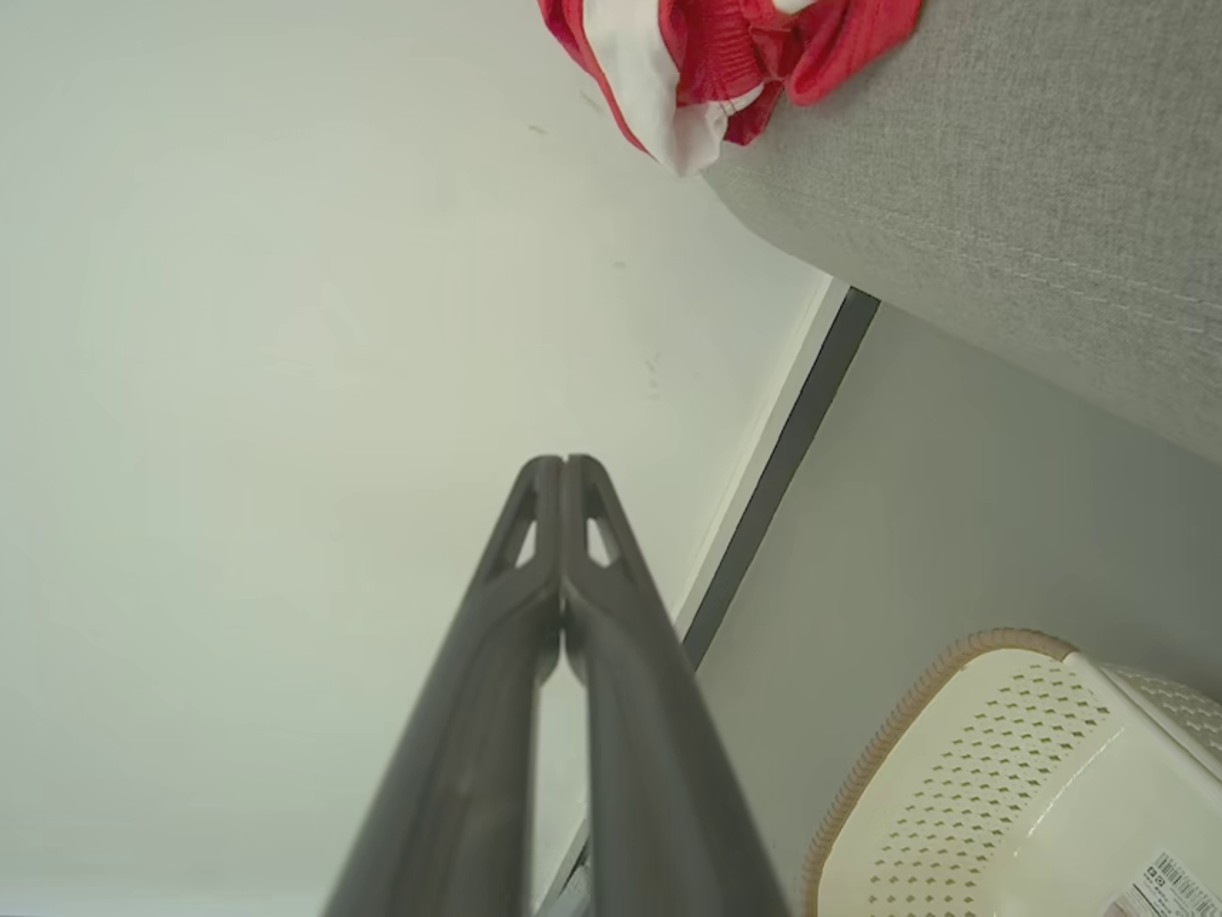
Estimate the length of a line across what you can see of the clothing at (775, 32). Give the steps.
Actual size ≈ 13.2 cm
Opposite edges: (552, 32), (910, 32)
Size in pixels = 910 − 552 = 358 px
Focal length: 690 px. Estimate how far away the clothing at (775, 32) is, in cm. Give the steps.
Depth = focal length × actual size ÷ size in pixels = 690 × 13.2 ÷ 358 = 25.4 cm
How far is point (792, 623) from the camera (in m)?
0.775
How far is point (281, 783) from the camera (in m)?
0.871
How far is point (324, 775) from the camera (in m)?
0.879
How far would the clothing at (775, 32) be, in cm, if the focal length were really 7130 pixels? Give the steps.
Depth = focal length × actual size ÷ size in pixels = 7130 × 13.2 ÷ 358 = 262.9 cm
